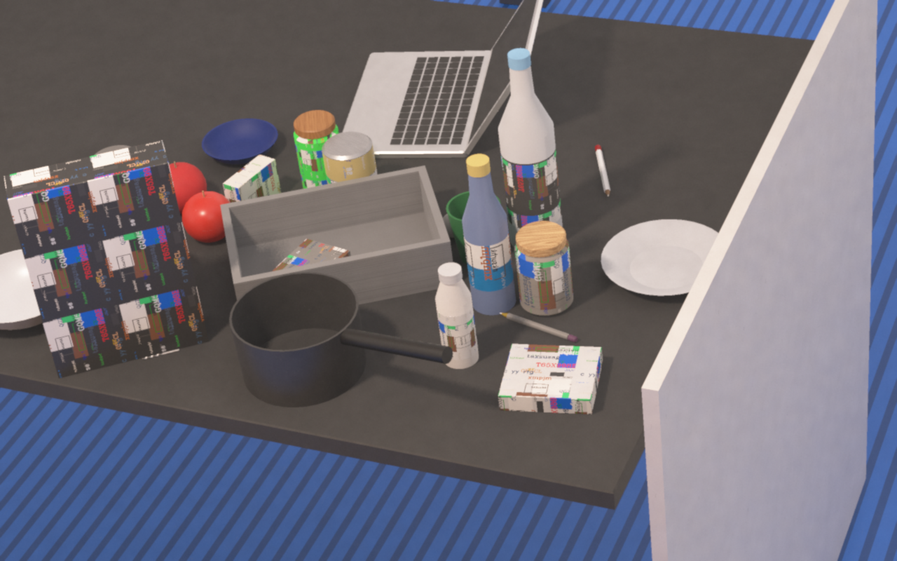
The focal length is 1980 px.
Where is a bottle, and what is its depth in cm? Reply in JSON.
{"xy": [487, 242], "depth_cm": 261.3}
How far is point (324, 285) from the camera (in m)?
2.647
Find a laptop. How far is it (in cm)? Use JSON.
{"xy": [437, 95], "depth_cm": 314.1}
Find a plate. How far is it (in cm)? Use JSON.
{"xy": [658, 256], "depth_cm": 274.5}
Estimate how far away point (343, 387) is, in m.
2.576
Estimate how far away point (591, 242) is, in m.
2.794
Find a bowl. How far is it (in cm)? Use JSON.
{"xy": [240, 140], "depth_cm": 311.0}
